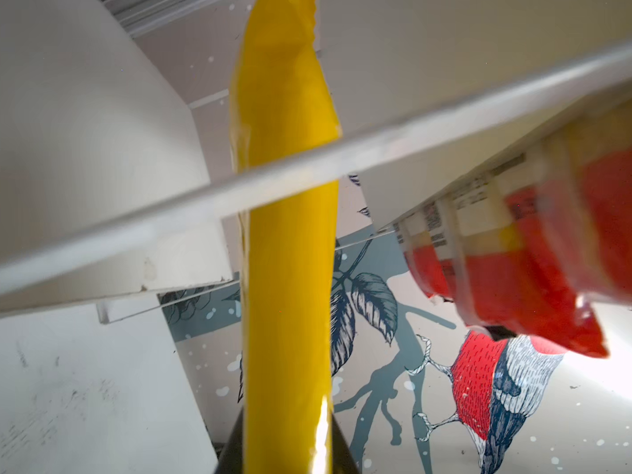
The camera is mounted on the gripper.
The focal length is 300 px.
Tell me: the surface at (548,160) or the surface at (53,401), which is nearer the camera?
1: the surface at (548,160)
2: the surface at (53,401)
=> 1: the surface at (548,160)
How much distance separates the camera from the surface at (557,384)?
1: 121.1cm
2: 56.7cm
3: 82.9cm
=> 2: 56.7cm
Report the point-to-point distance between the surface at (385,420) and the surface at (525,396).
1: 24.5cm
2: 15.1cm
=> 1: 24.5cm
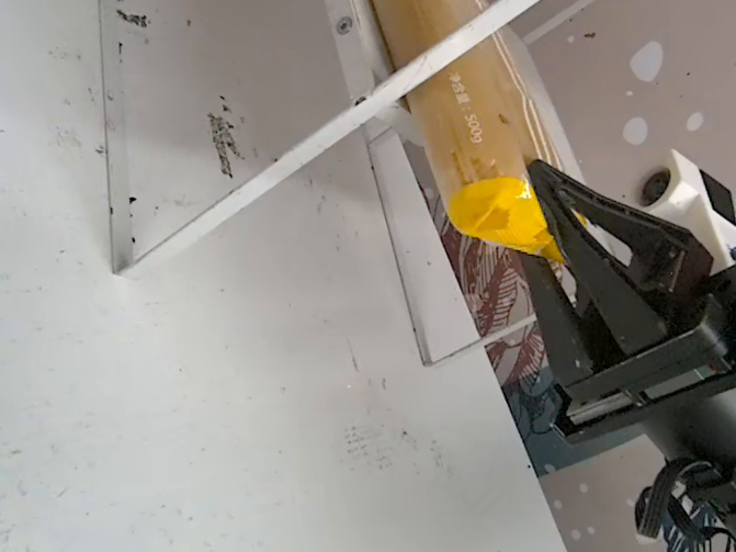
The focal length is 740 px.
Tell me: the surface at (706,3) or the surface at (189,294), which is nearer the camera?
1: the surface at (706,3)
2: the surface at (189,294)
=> 2: the surface at (189,294)
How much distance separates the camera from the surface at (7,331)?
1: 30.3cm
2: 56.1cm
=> 1: 30.3cm
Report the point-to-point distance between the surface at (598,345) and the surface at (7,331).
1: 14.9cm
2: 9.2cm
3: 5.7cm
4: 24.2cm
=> 4: 24.2cm
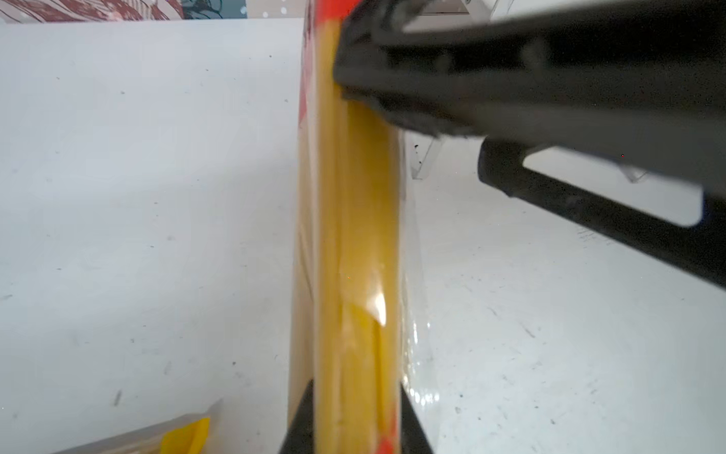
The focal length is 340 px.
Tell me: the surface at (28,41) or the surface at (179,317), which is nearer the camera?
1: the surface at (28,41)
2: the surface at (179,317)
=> 2: the surface at (179,317)
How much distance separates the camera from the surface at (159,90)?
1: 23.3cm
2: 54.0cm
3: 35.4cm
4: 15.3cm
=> 3: 35.4cm
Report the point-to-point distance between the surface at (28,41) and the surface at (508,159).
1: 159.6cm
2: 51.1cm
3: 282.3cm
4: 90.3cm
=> 2: 51.1cm
